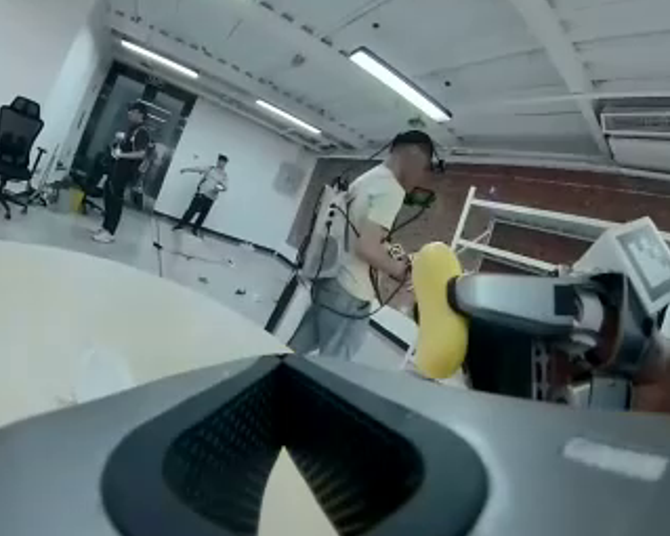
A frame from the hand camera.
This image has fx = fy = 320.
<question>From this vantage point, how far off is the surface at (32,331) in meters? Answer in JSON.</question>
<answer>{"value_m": 0.41}</answer>
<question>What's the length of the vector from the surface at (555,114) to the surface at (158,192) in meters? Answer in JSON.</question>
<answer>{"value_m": 5.46}</answer>
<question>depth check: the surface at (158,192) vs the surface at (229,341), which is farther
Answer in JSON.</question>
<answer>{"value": "surface at (158,192)"}</answer>
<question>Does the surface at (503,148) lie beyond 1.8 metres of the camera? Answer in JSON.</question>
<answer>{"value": true}</answer>
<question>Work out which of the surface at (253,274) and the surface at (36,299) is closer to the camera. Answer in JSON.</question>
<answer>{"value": "surface at (36,299)"}</answer>
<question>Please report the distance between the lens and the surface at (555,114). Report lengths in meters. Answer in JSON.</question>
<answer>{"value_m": 2.78}</answer>
